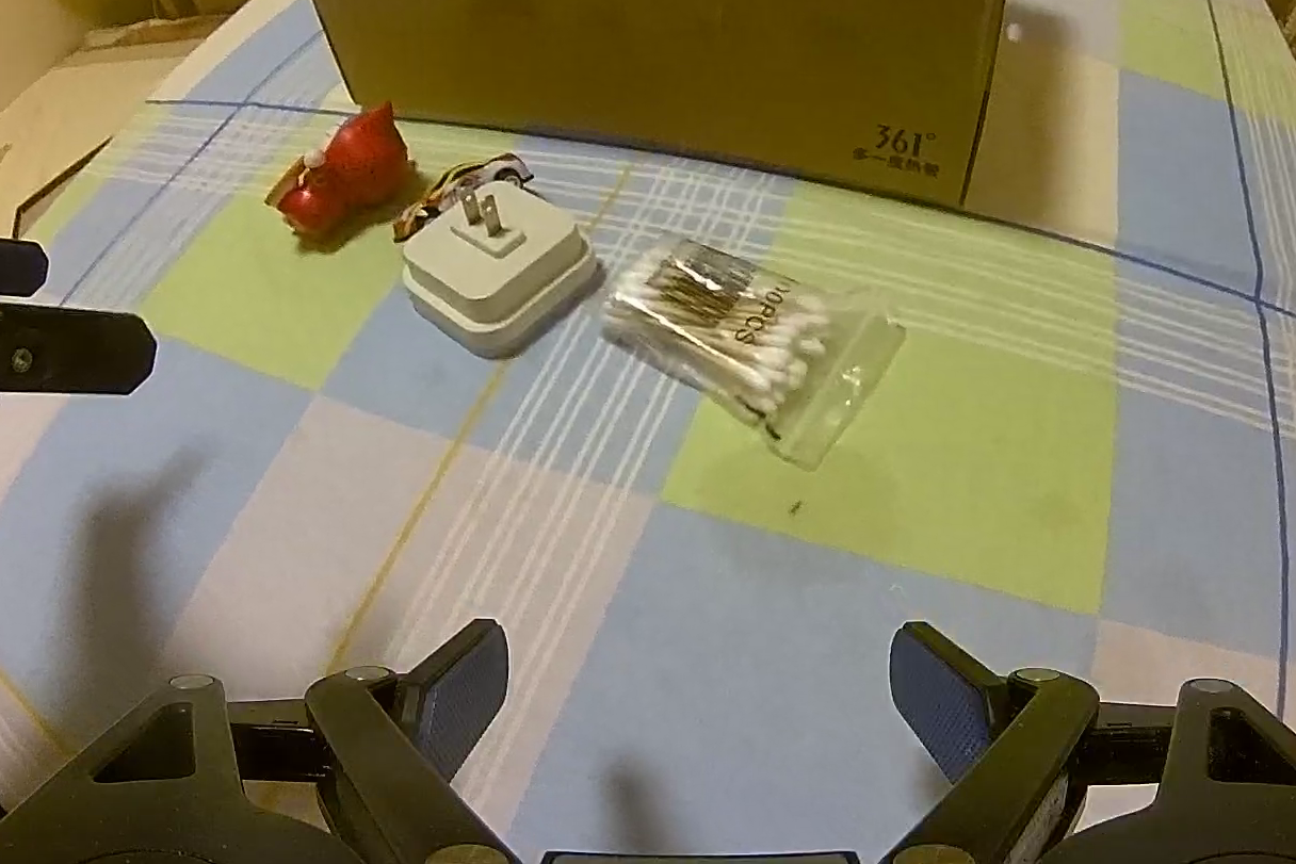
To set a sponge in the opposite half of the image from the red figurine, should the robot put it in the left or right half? Right
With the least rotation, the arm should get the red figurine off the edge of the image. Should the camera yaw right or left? Right
